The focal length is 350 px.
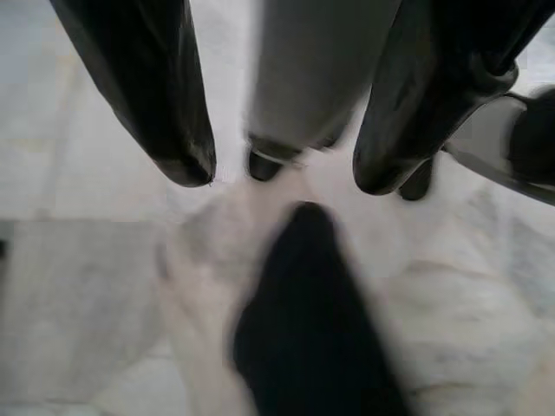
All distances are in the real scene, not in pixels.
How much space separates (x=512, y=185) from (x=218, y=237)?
41.8 cm

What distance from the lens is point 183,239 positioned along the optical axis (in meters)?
0.582

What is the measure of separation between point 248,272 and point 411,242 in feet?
0.931

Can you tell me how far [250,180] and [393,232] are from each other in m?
0.259

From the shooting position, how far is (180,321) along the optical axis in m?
0.581

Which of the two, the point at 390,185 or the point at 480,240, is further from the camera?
the point at 480,240

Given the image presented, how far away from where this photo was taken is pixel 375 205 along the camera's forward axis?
58.7cm

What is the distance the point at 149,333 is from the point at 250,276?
7.65 inches

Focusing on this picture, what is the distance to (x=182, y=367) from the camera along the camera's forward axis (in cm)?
58.0

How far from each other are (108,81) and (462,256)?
0.650m

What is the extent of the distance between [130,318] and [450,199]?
583mm

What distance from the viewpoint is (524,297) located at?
0.605 metres

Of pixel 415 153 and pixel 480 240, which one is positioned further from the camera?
pixel 480 240

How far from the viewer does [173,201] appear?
0.583m

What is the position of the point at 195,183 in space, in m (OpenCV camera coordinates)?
(-0.022, -0.008, 0.094)

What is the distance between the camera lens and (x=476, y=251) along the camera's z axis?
0.599 m

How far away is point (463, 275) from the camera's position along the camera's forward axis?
0.598 m

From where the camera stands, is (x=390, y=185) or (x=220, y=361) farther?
(x=220, y=361)

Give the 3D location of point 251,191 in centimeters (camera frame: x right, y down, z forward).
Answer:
(-4.3, -3.9, 58.4)

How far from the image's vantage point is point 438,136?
0.235 feet

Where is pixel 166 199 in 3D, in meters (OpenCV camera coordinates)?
(-0.186, -0.025, 0.583)
